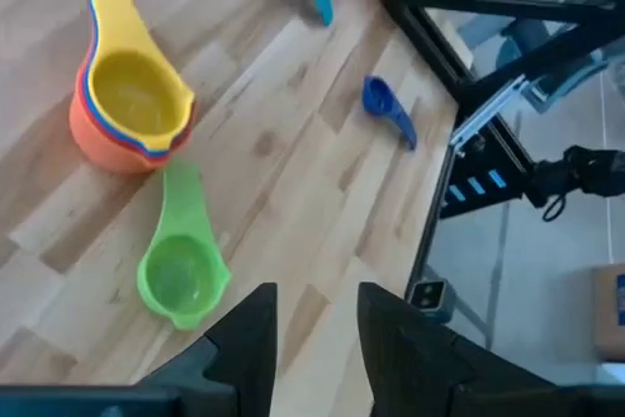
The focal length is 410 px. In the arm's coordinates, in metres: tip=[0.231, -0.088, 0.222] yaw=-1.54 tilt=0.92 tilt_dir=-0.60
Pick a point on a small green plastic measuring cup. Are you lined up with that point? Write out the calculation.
Small green plastic measuring cup: at (183, 274)
Spot straight below the gripper: (92, 350)
Error right in the picture: about 0.060 m
Error up in the picture: about 0.063 m
Picture right, in the arm's axes = (cos(yaw), sin(yaw)) = (cos(-1.54), sin(-1.54)) = (0.031, -1.000)
Picture up, in the arm's axes = (-sin(yaw), cos(yaw)) = (1.000, 0.031)
Move = error right * picture right + error up * picture up = 0.060 * (0.031, -1.000) + 0.063 * (1.000, 0.031) = (0.065, -0.058) m
New position = tip + move = (0.231, -0.088) + (0.065, -0.058) = (0.296, -0.146) m
Length of the move = sqrt(0.065^2 + (-0.058)^2) = 0.087 m
Lined up (within 0.02 m)? 0.087 >= 0.02, so no
